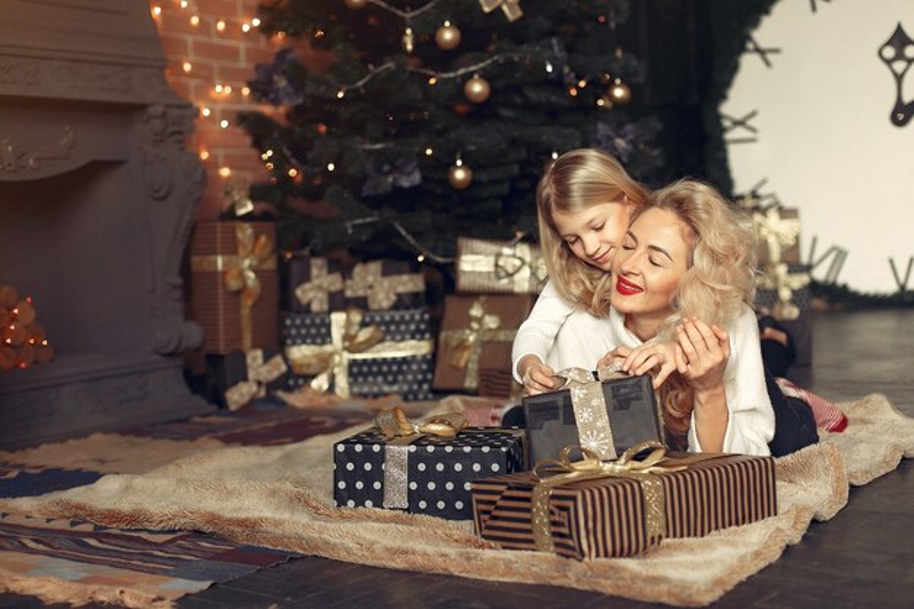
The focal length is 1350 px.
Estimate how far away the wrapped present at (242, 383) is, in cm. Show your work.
Edges: (206, 370), (287, 370)
Physical size ≈ 32.1 cm
Size in the image = 287 - 206 = 81 px
Depth = focal length * physical size / size in the image = 1350 * 32.1 / 81 = 535.0 cm
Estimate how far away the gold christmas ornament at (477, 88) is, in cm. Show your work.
Edges: (476, 74), (476, 103)
Physical size ≈ 11.5 cm
Size in the image = 103 - 74 = 29 px
Depth = focal length * physical size / size in the image = 1350 * 11.5 / 29 = 535.3 cm
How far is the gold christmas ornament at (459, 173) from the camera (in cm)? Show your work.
Edges: (460, 158), (460, 189)
Physical size ≈ 11.8 cm
Size in the image = 189 - 158 = 31 px
Depth = focal length * physical size / size in the image = 1350 * 11.8 / 31 = 513.9 cm
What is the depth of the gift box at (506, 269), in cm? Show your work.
Edges: (454, 264), (546, 269)
Physical size ≈ 36.4 cm
Size in the image = sqrt((546 - 454)^2 + (269 - 264)^2) = 92 px
Depth = focal length * physical size / size in the image = 1350 * 36.4 / 92 = 534.1 cm
